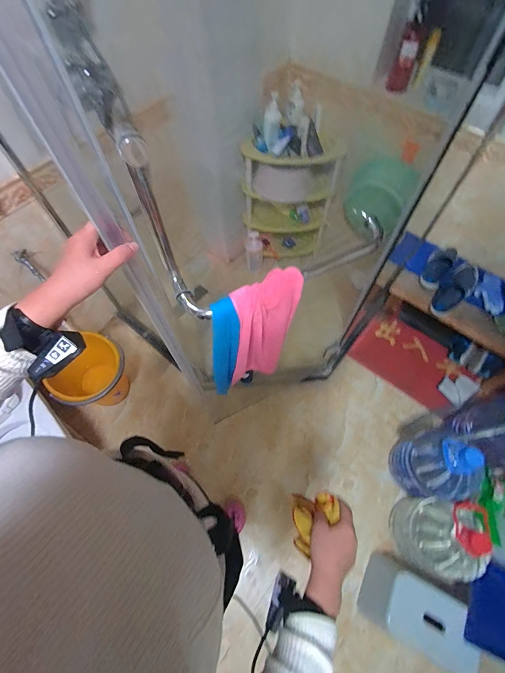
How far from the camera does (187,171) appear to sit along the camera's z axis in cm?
156.4

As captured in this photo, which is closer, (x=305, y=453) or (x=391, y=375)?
(x=305, y=453)

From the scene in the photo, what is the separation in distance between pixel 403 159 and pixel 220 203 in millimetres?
915

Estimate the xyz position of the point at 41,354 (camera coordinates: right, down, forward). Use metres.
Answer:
(-0.258, 0.022, 0.377)

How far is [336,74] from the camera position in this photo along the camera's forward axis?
4.166 ft

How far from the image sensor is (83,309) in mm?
1518

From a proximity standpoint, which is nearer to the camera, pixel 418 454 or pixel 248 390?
pixel 418 454

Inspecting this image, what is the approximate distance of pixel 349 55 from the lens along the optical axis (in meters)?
1.215

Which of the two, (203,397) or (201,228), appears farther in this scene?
(201,228)

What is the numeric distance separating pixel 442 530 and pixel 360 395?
1.983 feet

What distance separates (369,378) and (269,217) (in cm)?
98.7

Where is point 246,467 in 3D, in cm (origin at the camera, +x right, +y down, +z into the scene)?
(-2.6, 59.0, 138.2)

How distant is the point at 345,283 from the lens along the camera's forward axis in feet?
5.172

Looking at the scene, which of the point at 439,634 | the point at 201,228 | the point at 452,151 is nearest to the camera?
the point at 439,634

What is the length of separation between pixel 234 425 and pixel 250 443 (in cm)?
11.2

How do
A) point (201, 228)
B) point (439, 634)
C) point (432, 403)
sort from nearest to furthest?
point (439, 634) → point (432, 403) → point (201, 228)

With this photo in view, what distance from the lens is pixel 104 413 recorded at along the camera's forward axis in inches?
57.87

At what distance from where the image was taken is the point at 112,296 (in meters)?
1.625

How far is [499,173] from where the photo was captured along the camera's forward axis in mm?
1130

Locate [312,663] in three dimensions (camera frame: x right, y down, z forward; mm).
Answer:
(73, 397, 374)

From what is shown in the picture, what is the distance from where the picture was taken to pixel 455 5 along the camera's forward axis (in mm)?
979

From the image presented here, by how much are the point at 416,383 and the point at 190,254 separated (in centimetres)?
145.5

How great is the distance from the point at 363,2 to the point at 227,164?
2.540 feet
